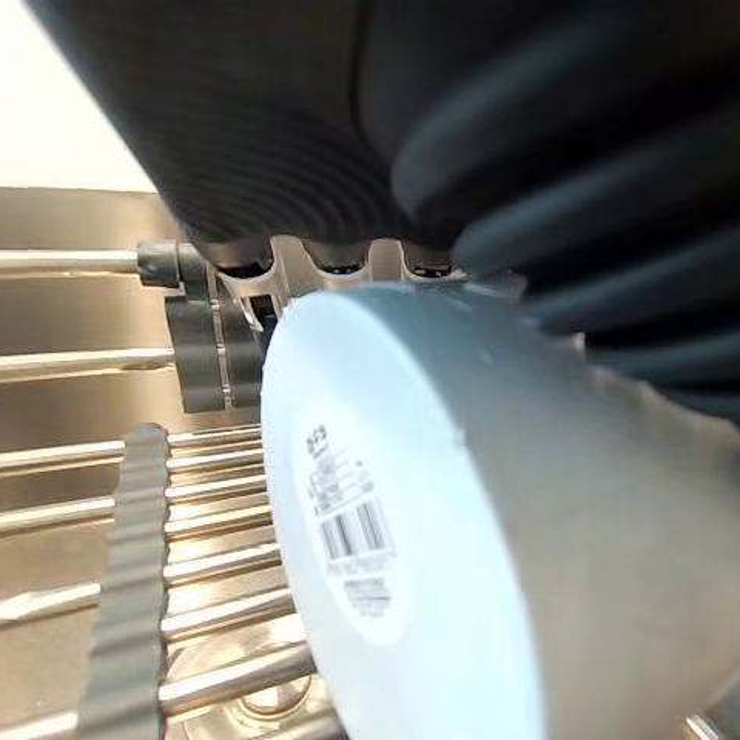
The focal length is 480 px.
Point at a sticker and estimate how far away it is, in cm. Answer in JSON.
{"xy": [341, 484], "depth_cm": 7.2}
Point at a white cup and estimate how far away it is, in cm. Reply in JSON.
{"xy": [534, 551], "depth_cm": 5.0}
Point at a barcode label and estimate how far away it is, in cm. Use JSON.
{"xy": [352, 532], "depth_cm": 7.2}
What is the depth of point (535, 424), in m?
0.057
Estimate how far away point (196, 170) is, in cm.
7.5
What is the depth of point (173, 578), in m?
0.072
